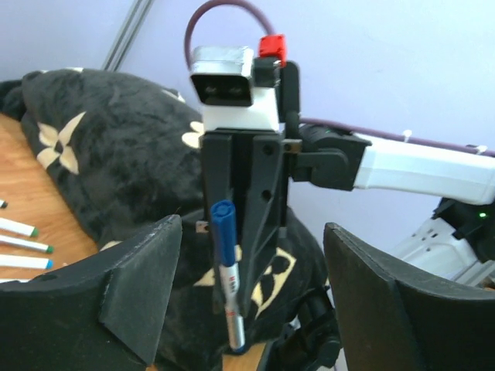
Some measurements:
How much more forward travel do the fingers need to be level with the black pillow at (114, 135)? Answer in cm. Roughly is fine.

28 centimetres

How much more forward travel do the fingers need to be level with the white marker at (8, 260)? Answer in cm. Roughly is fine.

7 centimetres

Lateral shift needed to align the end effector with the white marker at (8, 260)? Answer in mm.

Left: 291 millimetres

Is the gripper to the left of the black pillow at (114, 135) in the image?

Nope

